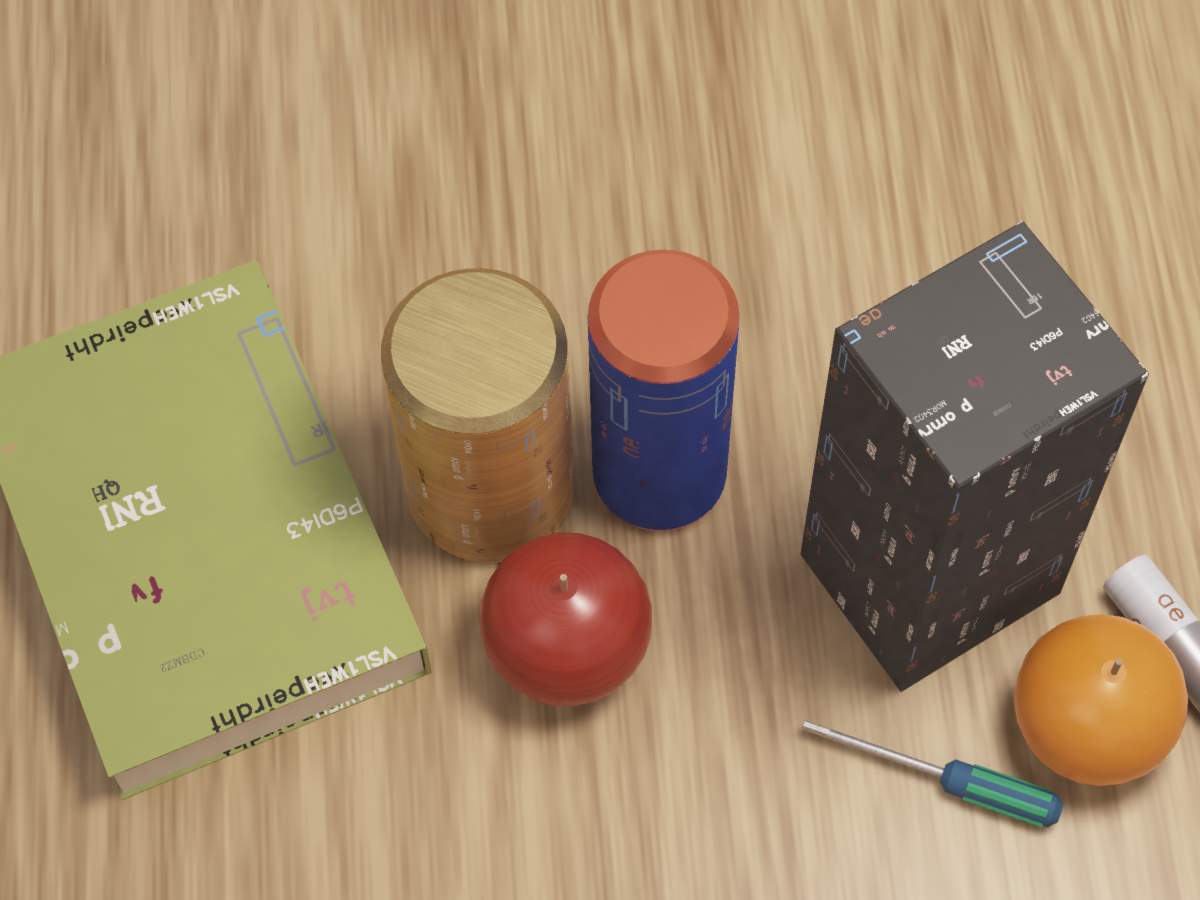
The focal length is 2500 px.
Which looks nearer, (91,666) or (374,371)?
(91,666)

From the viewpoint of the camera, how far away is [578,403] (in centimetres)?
100.3

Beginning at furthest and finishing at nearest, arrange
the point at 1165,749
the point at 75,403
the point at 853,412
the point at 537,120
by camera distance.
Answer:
the point at 537,120, the point at 75,403, the point at 1165,749, the point at 853,412

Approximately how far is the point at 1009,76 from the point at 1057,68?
2.1cm

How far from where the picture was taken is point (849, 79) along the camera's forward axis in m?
1.070

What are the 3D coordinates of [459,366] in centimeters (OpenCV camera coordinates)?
(-4.9, -2.9, 87.3)

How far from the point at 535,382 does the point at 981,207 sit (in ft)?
0.857

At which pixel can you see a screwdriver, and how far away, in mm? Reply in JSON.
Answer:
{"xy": [970, 782], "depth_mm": 919}

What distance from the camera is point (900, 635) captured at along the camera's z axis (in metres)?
0.912

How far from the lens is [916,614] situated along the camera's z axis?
0.883 metres

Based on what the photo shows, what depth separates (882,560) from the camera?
0.886 m

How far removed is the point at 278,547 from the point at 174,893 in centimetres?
13.4

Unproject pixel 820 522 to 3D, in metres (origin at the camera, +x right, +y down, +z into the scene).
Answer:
(0.082, 0.027, 0.928)

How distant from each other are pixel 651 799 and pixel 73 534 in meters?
0.241

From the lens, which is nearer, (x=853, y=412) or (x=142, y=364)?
(x=853, y=412)

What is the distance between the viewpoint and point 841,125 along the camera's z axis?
1.059m

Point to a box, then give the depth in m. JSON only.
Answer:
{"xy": [964, 451], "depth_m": 0.787}

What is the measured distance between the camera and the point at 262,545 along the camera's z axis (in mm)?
948

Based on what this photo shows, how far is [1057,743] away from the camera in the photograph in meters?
0.896
